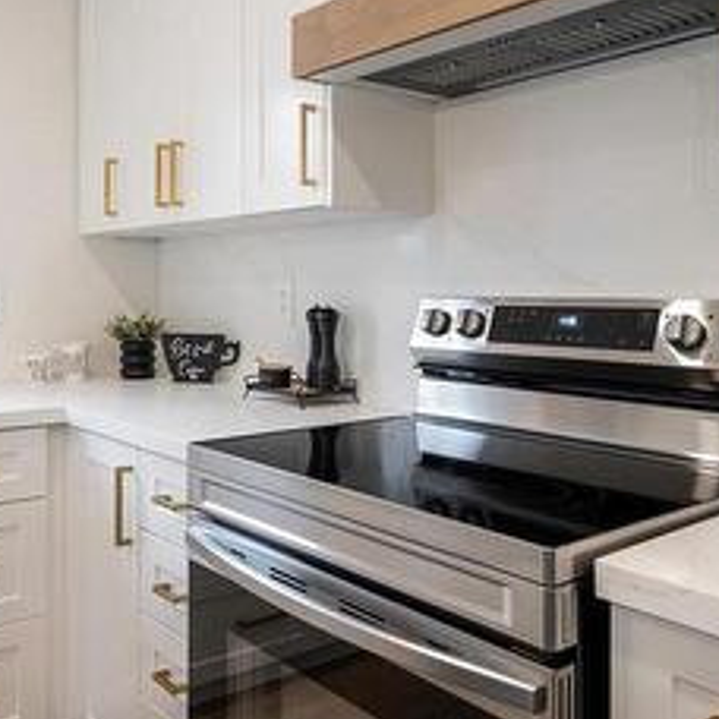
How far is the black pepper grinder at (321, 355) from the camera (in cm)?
210.2
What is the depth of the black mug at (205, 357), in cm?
252.0
